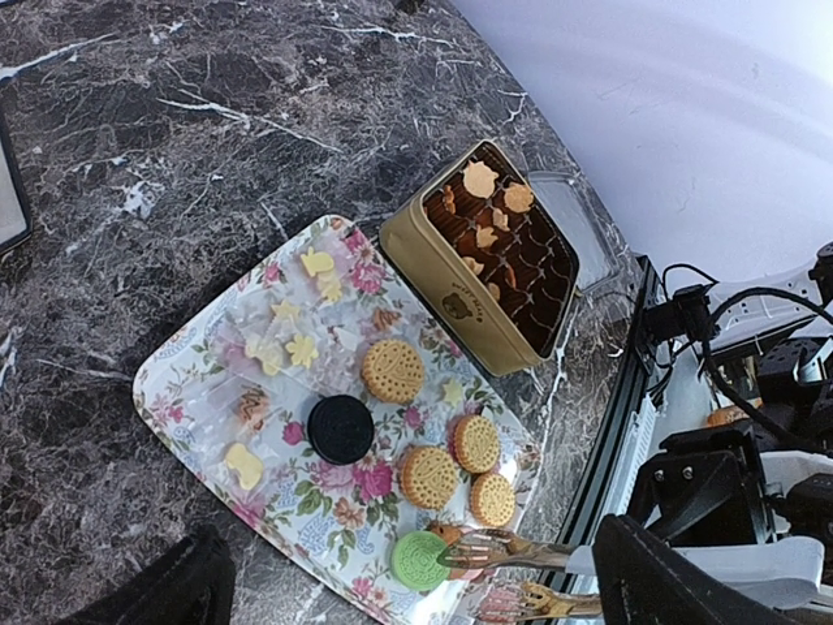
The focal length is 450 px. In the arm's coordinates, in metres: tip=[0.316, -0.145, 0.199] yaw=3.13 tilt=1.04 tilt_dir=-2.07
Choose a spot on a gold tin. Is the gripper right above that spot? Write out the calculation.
Gold tin: at (536, 250)
Spot straight below the gripper: (217, 519)
Gap right in the picture: about 0.262 m
Gap up in the picture: about 0.255 m
Picture right, in the arm's axes = (cos(yaw), sin(yaw)) = (cos(3.13), sin(3.13)) = (-1.000, 0.012)
Picture up, in the arm's axes = (-sin(yaw), cos(yaw)) = (-0.012, -1.000)
Move = gap right * picture right + gap up * picture up = 0.262 * (-1.000, 0.012) + 0.255 * (-0.012, -1.000) = (-0.265, -0.252) m
Goal = tip + move = (0.316, -0.145) + (-0.265, -0.252) = (0.051, -0.397) m
Length of the move = sqrt((-0.265)^2 + (-0.252)^2) = 0.366 m
Lined up (within 0.02 m)? 0.366 >= 0.02, so no
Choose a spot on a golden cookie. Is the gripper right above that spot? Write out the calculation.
Golden cookie: at (430, 474)
Spot straight below the gripper: (217, 519)
Gap right in the picture: about 0.151 m
Gap up in the picture: about 0.039 m
Picture right, in the arm's axes = (cos(yaw), sin(yaw)) = (cos(3.13), sin(3.13)) = (-1.000, 0.012)
Picture up, in the arm's axes = (-sin(yaw), cos(yaw)) = (-0.012, -1.000)
Move = gap right * picture right + gap up * picture up = 0.151 * (-1.000, 0.012) + 0.039 * (-0.012, -1.000) = (-0.151, -0.037) m
Goal = tip + move = (0.316, -0.145) + (-0.151, -0.037) = (0.165, -0.182) m
Length of the move = sqrt((-0.151)^2 + (-0.037)^2) = 0.155 m
Lined up (within 0.02 m)? 0.155 >= 0.02, so no
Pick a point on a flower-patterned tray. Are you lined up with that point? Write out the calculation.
Flower-patterned tray: at (336, 520)
Spot straight below the gripper: (217, 519)
Gap right in the picture: about 0.078 m
Gap up in the picture: about 0.005 m
Picture right, in the arm's axes = (cos(yaw), sin(yaw)) = (cos(3.13), sin(3.13)) = (-1.000, 0.012)
Picture up, in the arm's axes = (-sin(yaw), cos(yaw)) = (-0.012, -1.000)
Move = gap right * picture right + gap up * picture up = 0.078 * (-1.000, 0.012) + 0.005 * (-0.012, -1.000) = (-0.078, -0.004) m
Goal = tip + move = (0.316, -0.145) + (-0.078, -0.004) = (0.238, -0.149) m
Length of the move = sqrt((-0.078)^2 + (-0.004)^2) = 0.078 m
Lined up (within 0.02 m)? 0.078 >= 0.02, so no
